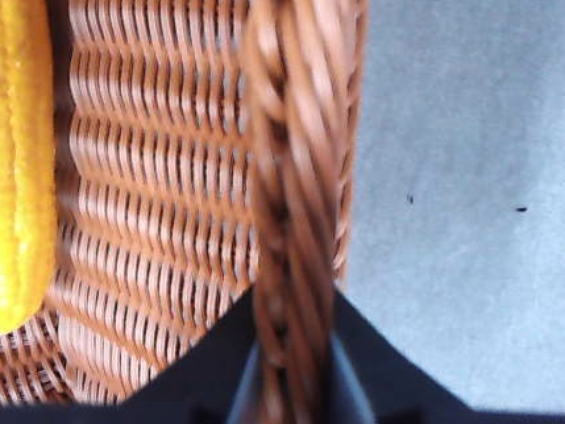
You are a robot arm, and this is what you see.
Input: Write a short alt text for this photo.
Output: Close-up of a brown wicker basket beside a yellow object
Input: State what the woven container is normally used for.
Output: Holding or carrying items
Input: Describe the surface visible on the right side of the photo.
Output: Plain pale grey-blue surface with dark specks
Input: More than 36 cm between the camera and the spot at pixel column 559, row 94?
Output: No.
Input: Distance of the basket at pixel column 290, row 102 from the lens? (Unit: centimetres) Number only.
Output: 9.2
